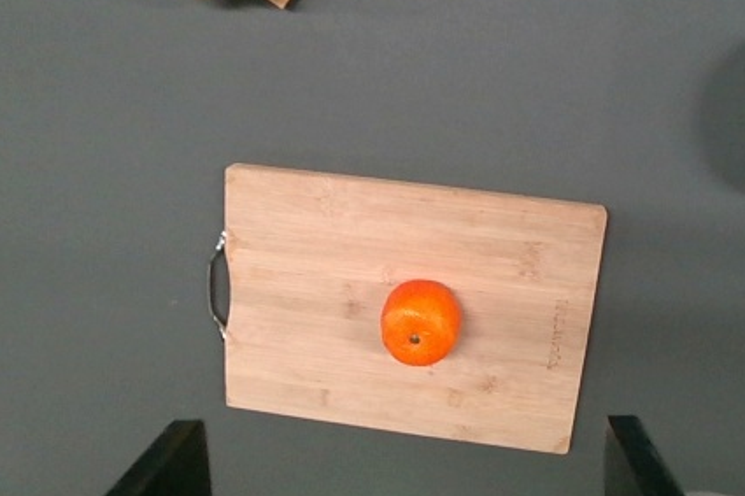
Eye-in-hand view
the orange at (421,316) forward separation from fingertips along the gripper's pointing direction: 383 mm.
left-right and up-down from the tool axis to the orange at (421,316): 15 mm left and 61 mm down.
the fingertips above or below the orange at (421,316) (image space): Below.
